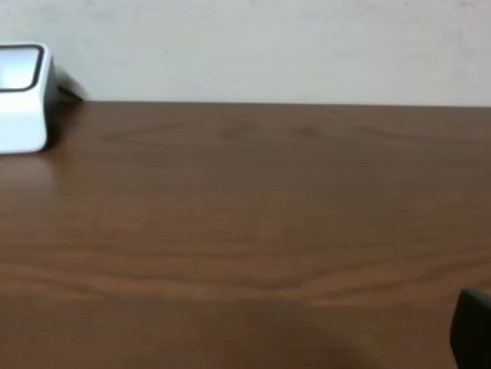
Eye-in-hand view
Q: What's the left-right separation from the fingertips to the white barcode scanner? Give it in mm. Tell me briefly.
A: 205 millimeters left.
Q: Ignoring left-right and up-down, how far ahead of the fingers along the approach axis is the white barcode scanner? Give it in mm. Tell me briefly.
A: About 391 millimeters, forward only.
